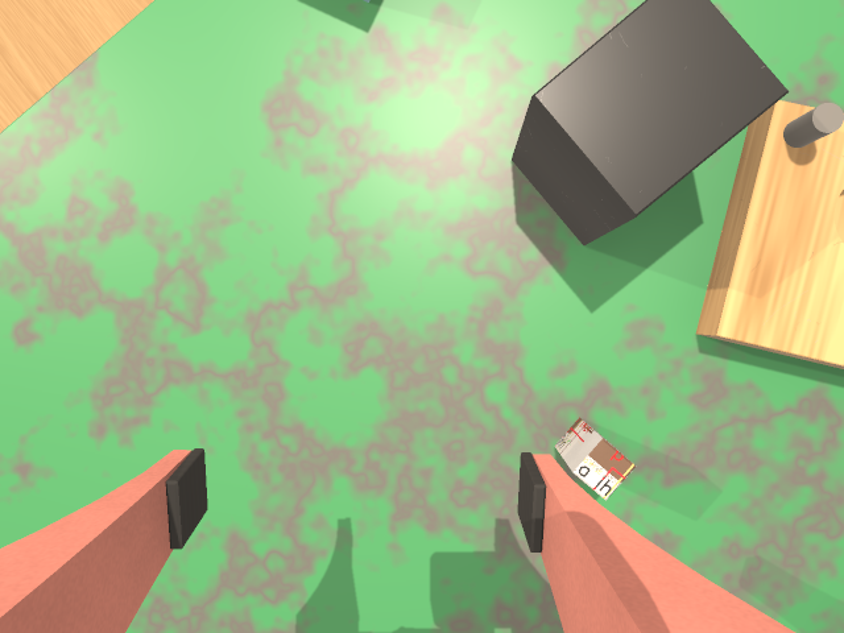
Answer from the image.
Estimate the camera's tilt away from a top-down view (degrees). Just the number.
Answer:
4
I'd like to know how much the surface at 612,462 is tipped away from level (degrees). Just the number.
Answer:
0
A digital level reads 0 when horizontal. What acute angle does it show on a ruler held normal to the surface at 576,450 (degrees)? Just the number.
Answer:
0
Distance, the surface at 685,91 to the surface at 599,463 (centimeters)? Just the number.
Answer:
14.5
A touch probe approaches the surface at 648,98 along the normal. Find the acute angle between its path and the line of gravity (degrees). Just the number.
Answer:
0
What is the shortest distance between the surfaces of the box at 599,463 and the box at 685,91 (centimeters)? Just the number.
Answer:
8.5
